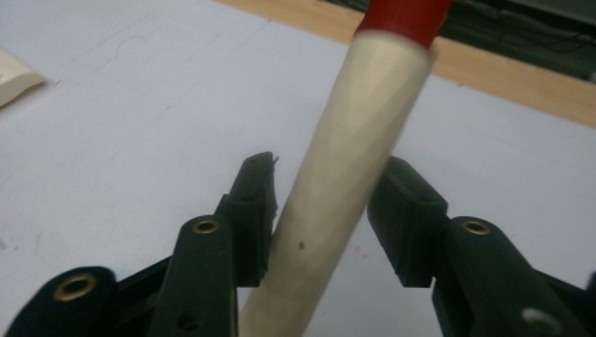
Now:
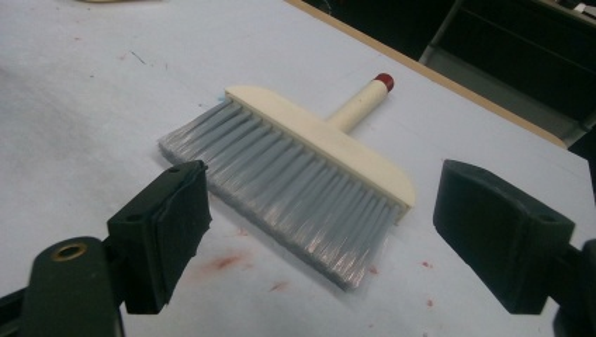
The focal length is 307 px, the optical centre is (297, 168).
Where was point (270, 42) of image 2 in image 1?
[201, 109]
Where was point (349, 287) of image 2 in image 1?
out of view
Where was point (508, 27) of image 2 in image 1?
out of view
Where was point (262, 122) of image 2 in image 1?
out of view
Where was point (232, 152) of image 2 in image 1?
out of view
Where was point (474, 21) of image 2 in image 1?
out of view
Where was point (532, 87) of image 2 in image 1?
out of view
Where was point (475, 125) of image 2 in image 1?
[540, 165]
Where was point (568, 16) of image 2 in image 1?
out of view
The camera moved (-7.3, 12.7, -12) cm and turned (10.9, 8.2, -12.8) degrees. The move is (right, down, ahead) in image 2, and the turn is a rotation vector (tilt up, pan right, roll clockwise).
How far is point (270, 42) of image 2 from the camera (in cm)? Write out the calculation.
In image 1: (201, 109)
Lens distortion: small
Corrected for the turn = (201, 109) rotated by (-10.9, -8.2, 12.8) degrees = (163, 141)
Shift in x = 163 - 270 = -107 px
Pixels from centre = 163 - 297 = -134 px
Depth = (focal length × move right - pixels from centre × move ahead) / shift = (307 × (-7.3) - (-134) × (-12)) / (-107) = (-2241.1 - 1608) / (-107) = -3849.1 / (-107) = 36.0 cm
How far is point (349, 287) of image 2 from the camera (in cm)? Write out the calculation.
In image 1: out of view, so can't triangulate
Depth by eye ≈ 16.5 cm
